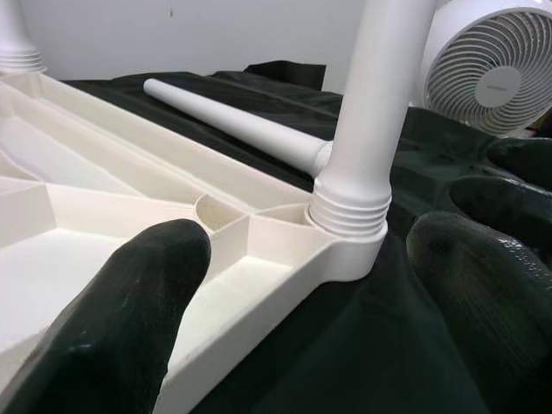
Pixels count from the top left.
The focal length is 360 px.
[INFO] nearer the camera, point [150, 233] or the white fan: Point [150, 233].
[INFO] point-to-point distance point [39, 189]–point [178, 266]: 196 mm.
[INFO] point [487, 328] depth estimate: 70 mm.
